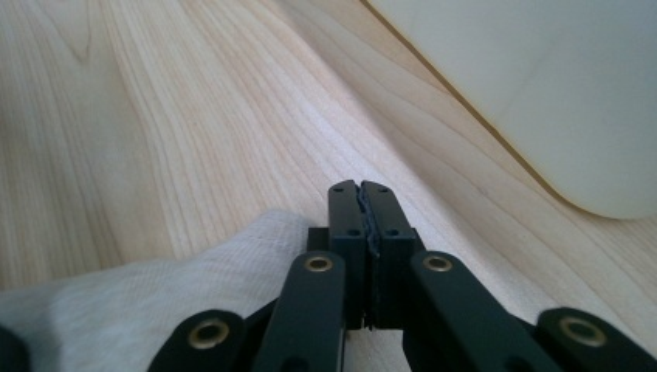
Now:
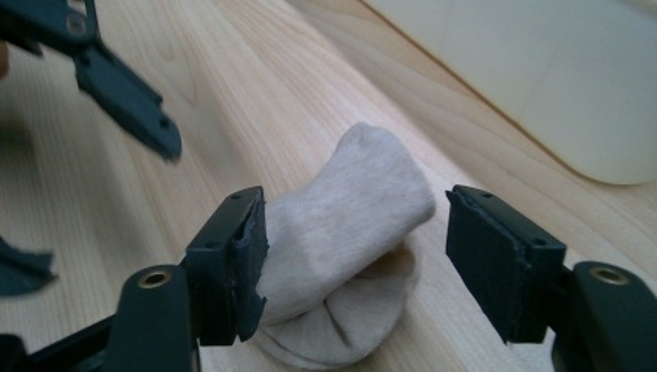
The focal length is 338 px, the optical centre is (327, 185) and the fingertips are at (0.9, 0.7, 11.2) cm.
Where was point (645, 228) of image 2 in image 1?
[636, 276]
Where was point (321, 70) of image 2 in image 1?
[261, 37]
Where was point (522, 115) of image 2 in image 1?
[502, 119]
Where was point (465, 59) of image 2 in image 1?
[439, 42]
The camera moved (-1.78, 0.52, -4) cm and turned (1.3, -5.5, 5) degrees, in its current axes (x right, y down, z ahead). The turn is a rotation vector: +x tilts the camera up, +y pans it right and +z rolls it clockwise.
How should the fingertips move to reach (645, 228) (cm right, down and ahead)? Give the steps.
Same point in image 1: (636, 276)
Lens distortion: small
Without the rotation = (636, 276) rotated by (-1.3, 5.5, -5) degrees = (712, 262)
Shift in x = 712 - 645 = 67 px
Pixels from centre = 712 - 327 = 385 px
Depth = (focal length × move right - pixels from centre × move ahead) / shift = (338 × (-1.78) - 385 × (-4)) / 67 = (-601.64 - (-1540)) / 67 = 938.36 / 67 = 14.0 cm
Right of the camera = (x - centre x) × depth / focal length = (645 - 327) × 14.0 / 338 = 13.2 cm
Down from the camera = (y - centre y) × depth / focal length = (228 - 185) × 14.0 / 338 = 1.8 cm
Offset = (right, down, depth) - fingertips = (13.2, 1.8, 14.0) - (0.9, 0.7, 11.2) = (12.3, 1.1, 2.8) cm
Would the fingertips close on that exact spot? no
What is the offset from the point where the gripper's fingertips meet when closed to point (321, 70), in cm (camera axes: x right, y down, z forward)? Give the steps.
Same point in image 1: (261, 37)
Lens distortion: small
Without the rotation = (261, 37) rotated by (-1.3, 5.5, -5) degrees = (283, 53)
Shift in x = 283 - 321 = -38 px
Pixels from centre = 283 - 327 = -44 px
Depth = (focal length × move right - pixels from centre × move ahead) / shift = (338 × (-1.78) - (-44) × (-4)) / (-38) = (-601.64 - 176) / (-38) = -777.64 / (-38) = 20.5 cm
Right of the camera = (x - centre x) × depth / focal length = (321 - 327) × 20.5 / 338 = -0.4 cm
Down from the camera = (y - centre y) × depth / focal length = (70 - 185) × 20.5 / 338 = -7.0 cm
Offset = (right, down, depth) - fingertips = (-0.4, -7.0, 20.5) - (0.9, 0.7, 11.2) = (-1.3, -7.7, 9.3) cm
Would the fingertips close on that exact spot? no
